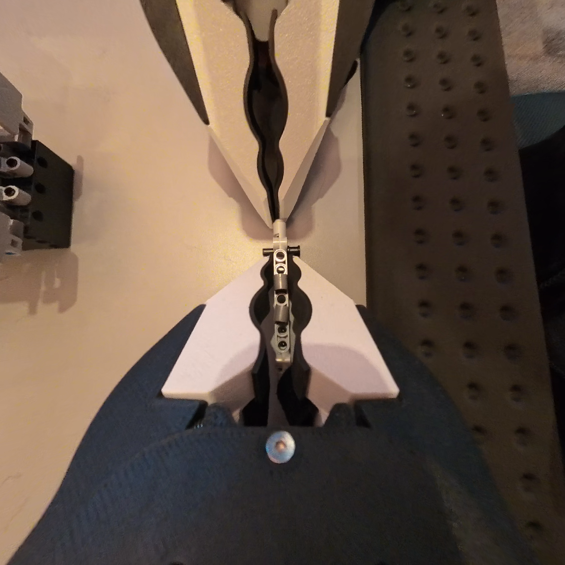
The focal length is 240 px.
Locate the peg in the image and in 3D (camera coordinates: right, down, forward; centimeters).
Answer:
[279, 227], at (-0.2, -3.2, 14.0)

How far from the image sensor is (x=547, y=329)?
14.8 centimetres

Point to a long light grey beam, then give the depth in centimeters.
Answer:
(282,337), 12.1 centimeters

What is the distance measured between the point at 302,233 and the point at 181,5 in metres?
0.112

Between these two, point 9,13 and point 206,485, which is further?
point 9,13

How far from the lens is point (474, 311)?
0.441ft

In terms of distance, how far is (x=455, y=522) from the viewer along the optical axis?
0.131 feet

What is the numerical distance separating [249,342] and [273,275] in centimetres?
5.8

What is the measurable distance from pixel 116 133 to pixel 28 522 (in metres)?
0.233

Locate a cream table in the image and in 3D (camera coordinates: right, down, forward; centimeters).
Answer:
[137, 275], at (-9.1, -0.5, 14.9)

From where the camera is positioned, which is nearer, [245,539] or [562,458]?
[245,539]

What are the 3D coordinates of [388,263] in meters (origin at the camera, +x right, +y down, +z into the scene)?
(0.064, -0.012, 0.143)

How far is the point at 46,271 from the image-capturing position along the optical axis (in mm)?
146

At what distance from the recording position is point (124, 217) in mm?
154

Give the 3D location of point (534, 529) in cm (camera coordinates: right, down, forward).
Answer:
(12.4, 12.2, 11.7)

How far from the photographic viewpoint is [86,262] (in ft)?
0.486

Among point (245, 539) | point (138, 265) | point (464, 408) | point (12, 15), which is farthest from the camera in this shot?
point (12, 15)

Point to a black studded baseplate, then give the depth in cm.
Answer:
[443,244], 14.1 cm

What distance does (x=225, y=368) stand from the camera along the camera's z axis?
6.9 centimetres

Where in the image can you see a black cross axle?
(294, 251)

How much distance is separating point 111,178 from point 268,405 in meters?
0.178

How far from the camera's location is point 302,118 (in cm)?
11.1
